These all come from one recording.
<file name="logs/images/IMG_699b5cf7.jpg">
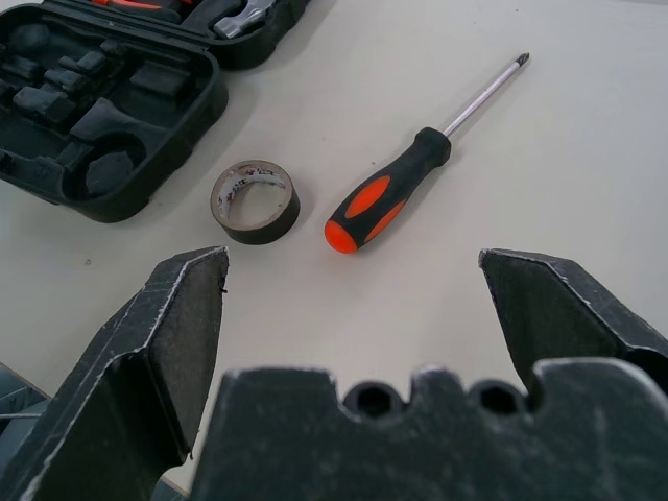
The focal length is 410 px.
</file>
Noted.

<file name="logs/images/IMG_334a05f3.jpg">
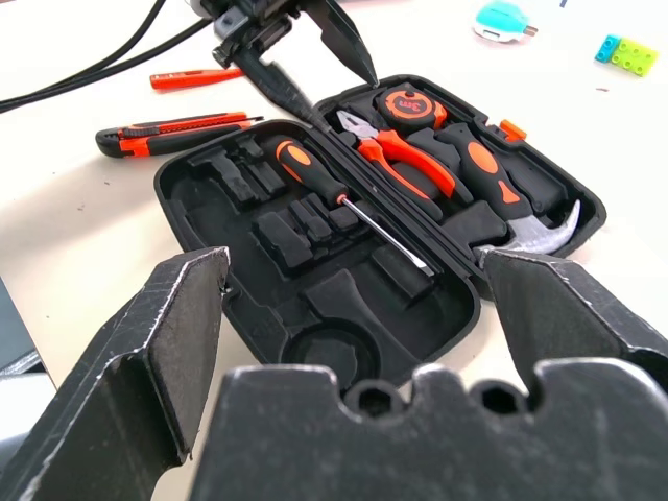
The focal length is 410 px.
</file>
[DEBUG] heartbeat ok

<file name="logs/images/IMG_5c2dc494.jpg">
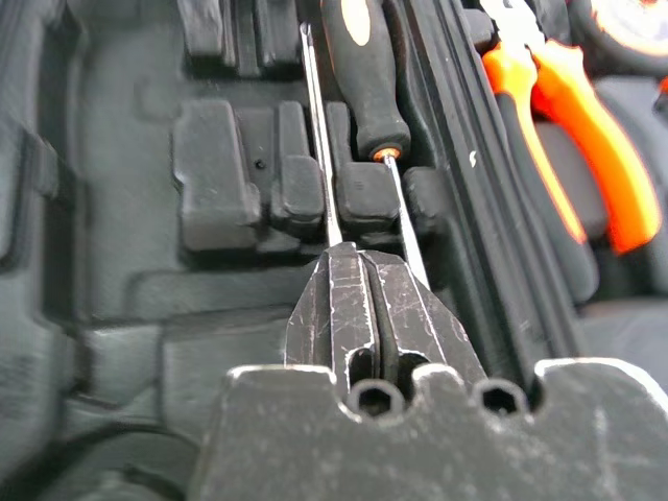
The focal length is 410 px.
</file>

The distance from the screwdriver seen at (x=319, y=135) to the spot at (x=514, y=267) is 0.07 metres.
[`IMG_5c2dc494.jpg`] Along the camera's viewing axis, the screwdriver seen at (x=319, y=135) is 0.13 metres out.
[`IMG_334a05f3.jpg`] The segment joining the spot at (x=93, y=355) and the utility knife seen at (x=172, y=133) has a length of 0.35 metres.
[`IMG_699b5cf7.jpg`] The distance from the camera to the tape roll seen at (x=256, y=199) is 0.26 metres.
